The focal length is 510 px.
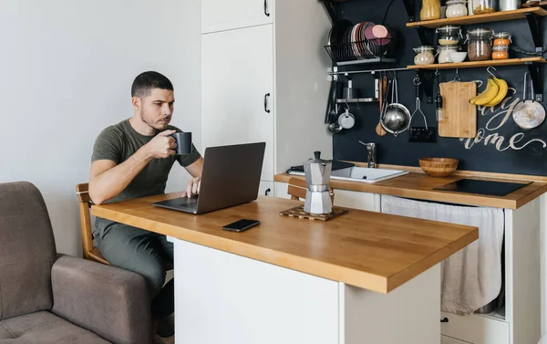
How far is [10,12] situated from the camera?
7.68ft

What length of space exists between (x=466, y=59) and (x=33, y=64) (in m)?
2.22

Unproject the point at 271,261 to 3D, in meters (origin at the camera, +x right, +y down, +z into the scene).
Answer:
(-0.01, 0.24, 1.38)

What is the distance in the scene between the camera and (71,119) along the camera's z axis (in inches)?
103

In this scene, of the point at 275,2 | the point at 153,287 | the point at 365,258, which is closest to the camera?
the point at 365,258

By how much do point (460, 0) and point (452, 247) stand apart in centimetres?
172

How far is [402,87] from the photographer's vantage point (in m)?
3.12

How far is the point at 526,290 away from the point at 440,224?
3.48 feet

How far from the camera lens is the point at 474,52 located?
265 centimetres

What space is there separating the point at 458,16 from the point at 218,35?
1.43 m

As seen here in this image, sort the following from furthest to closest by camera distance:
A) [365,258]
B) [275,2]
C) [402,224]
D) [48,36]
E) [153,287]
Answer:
1. [275,2]
2. [48,36]
3. [153,287]
4. [402,224]
5. [365,258]

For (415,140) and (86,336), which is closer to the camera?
(86,336)

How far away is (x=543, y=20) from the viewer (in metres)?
2.61

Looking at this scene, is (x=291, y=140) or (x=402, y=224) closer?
(x=402, y=224)

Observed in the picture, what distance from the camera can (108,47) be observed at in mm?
2750

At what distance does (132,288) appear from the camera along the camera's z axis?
5.93 ft

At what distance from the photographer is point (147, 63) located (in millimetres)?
2955

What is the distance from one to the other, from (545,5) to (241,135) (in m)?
1.79

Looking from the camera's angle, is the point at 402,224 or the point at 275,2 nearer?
the point at 402,224

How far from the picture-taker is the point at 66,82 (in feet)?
8.45

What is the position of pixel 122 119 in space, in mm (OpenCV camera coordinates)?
(-841, -290, 2852)

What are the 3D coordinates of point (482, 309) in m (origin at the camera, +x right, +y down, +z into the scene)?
(0.96, 0.63, 2.35)

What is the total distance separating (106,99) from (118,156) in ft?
2.10
